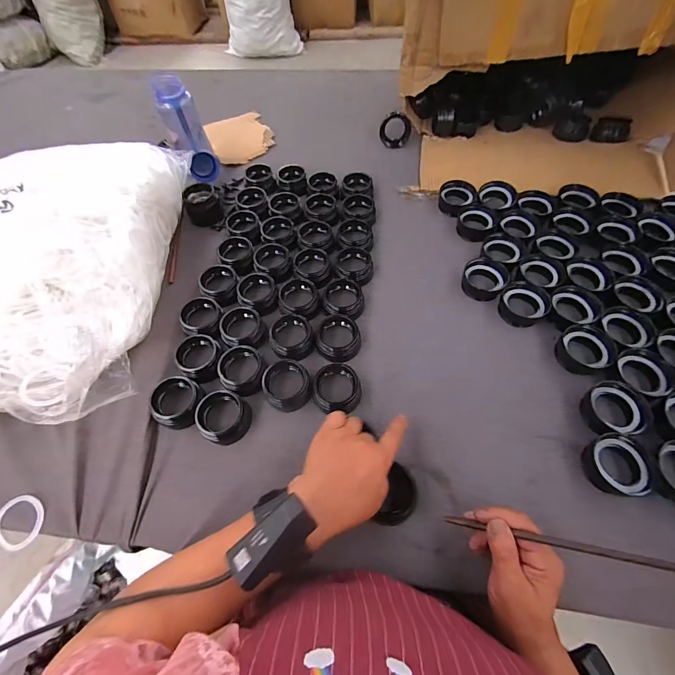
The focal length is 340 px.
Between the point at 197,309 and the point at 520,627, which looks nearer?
the point at 520,627

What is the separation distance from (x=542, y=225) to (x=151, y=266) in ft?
2.187

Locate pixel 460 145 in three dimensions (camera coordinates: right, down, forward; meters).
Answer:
(0.282, -0.439, 0.773)

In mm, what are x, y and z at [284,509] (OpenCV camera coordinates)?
(-42, 136, 267)

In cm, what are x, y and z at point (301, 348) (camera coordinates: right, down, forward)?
(-5.4, 1.6, 50.2)

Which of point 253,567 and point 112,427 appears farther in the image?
point 112,427

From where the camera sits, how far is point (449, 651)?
231 millimetres

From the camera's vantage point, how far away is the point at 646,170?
67.4 centimetres

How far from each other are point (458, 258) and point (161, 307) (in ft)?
1.656

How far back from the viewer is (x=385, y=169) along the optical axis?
758 millimetres

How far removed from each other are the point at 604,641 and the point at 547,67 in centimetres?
142.2

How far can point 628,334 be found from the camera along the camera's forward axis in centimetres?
49.9

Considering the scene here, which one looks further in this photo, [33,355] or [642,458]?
[33,355]

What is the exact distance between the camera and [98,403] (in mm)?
402

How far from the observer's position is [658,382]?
1.457 feet

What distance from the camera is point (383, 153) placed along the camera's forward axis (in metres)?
0.774

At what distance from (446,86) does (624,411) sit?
0.756 metres

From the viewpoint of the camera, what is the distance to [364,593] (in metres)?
0.273

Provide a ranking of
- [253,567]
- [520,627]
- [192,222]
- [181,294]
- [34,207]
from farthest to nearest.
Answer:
[192,222]
[181,294]
[34,207]
[520,627]
[253,567]

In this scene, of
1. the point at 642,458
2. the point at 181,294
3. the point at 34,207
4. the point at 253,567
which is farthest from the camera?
the point at 181,294

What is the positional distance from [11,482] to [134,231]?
35.6 cm

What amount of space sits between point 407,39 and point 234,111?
1.759 ft

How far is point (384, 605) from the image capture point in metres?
0.261
